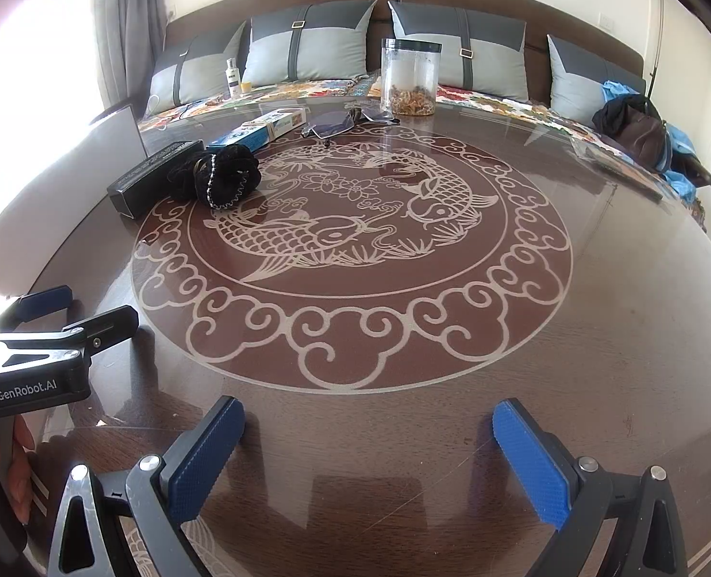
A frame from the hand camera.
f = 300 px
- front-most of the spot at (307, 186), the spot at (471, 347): the spot at (471, 347)
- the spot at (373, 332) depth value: 14 centimetres
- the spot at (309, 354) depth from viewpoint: 13 centimetres
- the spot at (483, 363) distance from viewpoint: 12 centimetres
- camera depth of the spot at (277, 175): 24 centimetres
